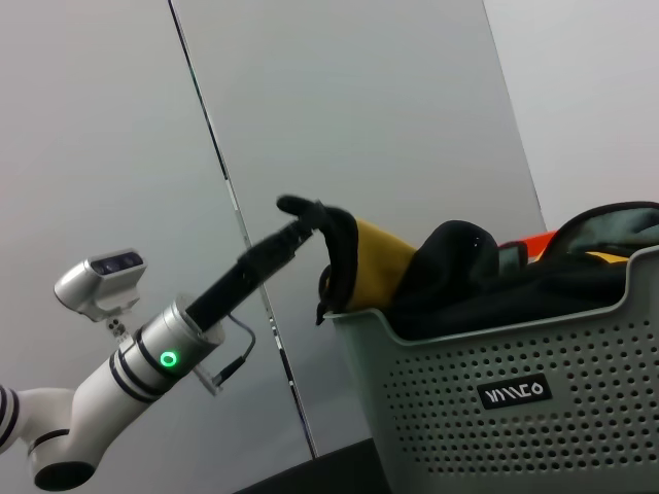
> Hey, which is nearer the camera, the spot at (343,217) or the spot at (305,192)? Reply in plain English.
When the spot at (343,217) and the spot at (305,192) are compared by distance to the camera, the closer is the spot at (343,217).
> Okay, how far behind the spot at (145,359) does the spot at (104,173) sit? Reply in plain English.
The difference in camera distance, the spot at (104,173) minus the spot at (145,359), is 8.7 inches.
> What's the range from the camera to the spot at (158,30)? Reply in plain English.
The camera is separated from the spot at (158,30) by 27.9 inches.
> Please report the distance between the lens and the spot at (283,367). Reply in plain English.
The spot at (283,367) has a depth from the camera of 28.7 inches.
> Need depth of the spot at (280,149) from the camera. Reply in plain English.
The range from the camera to the spot at (280,149) is 29.1 inches.
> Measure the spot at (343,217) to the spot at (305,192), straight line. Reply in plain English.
The segment joining the spot at (343,217) and the spot at (305,192) has a length of 9.1 inches.
